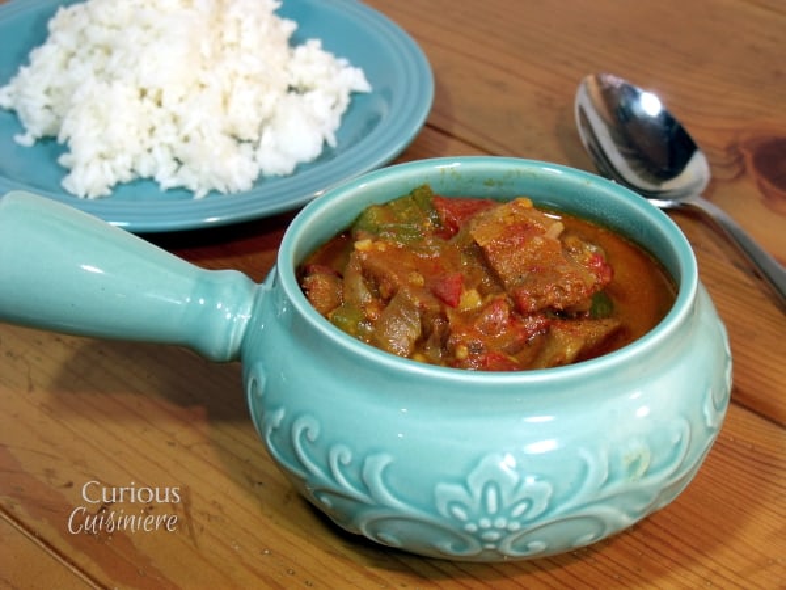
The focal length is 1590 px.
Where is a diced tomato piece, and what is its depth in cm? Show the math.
Location: (459, 210)
Edges: (438, 214), (498, 203)
Size in pixels = sqrt((498 - 438)**2 + (214 - 203)**2) = 61 px
Actual size ~ 1.8 cm
Distance from the camera = focal length * actual size / size in pixels = 1590 * 1.8 / 61 = 46.9 cm
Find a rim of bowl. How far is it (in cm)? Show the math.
Location: (478, 168)
Edges: (286, 239), (694, 278)
Size in pixels = sqrt((694 - 286)**2 + (278 - 239)**2) = 410 px
Actual size ~ 11.5 cm
Distance from the camera = focal length * actual size / size in pixels = 1590 * 11.5 / 410 = 44.6 cm
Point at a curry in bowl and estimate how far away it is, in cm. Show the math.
Location: (486, 282)
Edges: (298, 272), (675, 295)
Size in pixels = sqrt((675 - 298)**2 + (295 - 272)**2) = 378 px
Actual size ~ 10.3 cm
Distance from the camera = focal length * actual size / size in pixels = 1590 * 10.3 / 378 = 43.3 cm
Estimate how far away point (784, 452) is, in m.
0.480
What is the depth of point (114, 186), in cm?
60.2
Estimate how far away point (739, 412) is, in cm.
49.6
